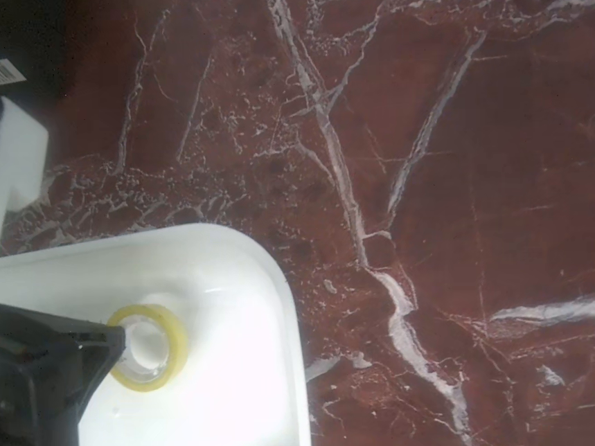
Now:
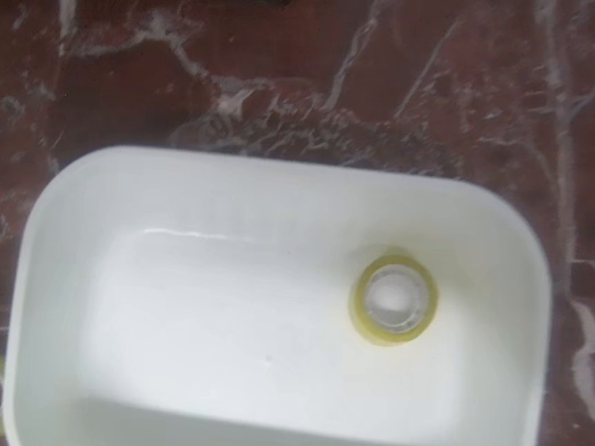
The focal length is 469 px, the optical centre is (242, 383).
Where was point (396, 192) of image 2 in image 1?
[146, 239]
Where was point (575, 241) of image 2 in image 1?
[362, 218]
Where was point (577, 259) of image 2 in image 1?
[368, 234]
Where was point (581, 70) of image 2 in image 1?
[328, 66]
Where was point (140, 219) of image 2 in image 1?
out of view
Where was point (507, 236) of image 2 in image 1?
[250, 246]
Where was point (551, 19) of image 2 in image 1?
[290, 31]
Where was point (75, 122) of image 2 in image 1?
out of view
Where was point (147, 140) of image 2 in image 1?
out of view
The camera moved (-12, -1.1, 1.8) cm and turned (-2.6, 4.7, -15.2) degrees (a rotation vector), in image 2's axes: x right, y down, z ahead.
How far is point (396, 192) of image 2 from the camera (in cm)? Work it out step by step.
In image 1: (146, 239)
Lens distortion: small, but non-square pixels can throw off triangulation
Depth by eye: about 21.8 cm
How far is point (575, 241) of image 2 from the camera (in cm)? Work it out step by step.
In image 1: (362, 218)
Lens distortion: small, but non-square pixels can throw off triangulation
Depth by eye: about 27.2 cm
